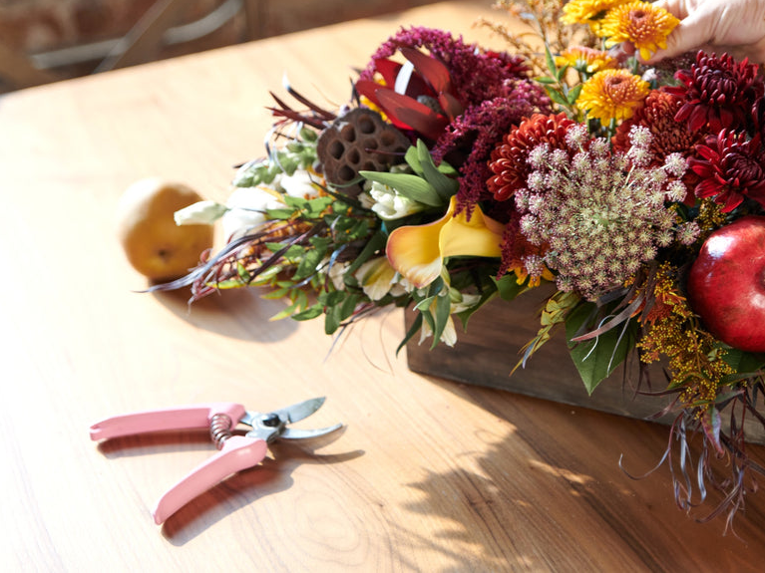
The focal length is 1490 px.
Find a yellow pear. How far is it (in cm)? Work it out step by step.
Pixel: (160, 228)
Opposite edges: (141, 179), (179, 275)
Size in the image = √((179 − 141)² + (275 − 179)²) = 103 px
Real size ≈ 7.8 cm
Depth = focal length × real size / size in the image = 1490 × 7.8 / 103 = 112.8 cm
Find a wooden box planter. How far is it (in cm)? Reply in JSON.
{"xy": [543, 368], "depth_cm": 101.4}
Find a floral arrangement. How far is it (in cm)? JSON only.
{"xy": [642, 212], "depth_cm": 88.0}
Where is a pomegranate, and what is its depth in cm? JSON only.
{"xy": [754, 284], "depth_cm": 87.0}
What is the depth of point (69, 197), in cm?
125.7
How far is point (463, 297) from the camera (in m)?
0.96
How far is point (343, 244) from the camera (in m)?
0.97
